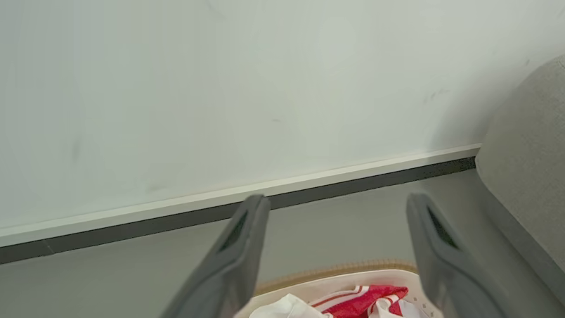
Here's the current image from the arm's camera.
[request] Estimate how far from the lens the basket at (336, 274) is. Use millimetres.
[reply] approximately 395 mm
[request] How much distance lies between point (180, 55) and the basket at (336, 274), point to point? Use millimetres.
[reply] approximately 338 mm
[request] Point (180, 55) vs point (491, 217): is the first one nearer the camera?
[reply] yes
